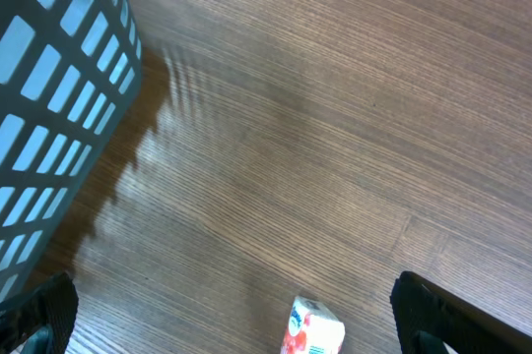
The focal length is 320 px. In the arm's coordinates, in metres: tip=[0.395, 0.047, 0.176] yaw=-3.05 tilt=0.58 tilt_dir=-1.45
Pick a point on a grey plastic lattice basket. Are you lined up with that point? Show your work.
Grey plastic lattice basket: pixel (31, 63)
Going straight down, the gripper lands at: (238, 243)
Offset right in the picture: about -0.091 m
Offset up in the picture: about 0.088 m
Picture right, in the arm's axes = (cos(yaw), sin(yaw)) = (cos(-3.05), sin(-3.05)) = (-0.996, -0.091)
Picture up, in the arm's axes = (-sin(yaw), cos(yaw)) = (0.091, -0.996)
Move = offset right * picture right + offset up * picture up = -0.091 * (-0.996, -0.091) + 0.088 * (0.091, -0.996) = (0.099, -0.079) m
Target = tip + move = (0.395, 0.047) + (0.099, -0.079) = (0.494, -0.032) m
Length of the move = sqrt(0.099^2 + (-0.079)^2) = 0.127 m
Lined up (within 0.02 m)? 0.127 >= 0.02, so no
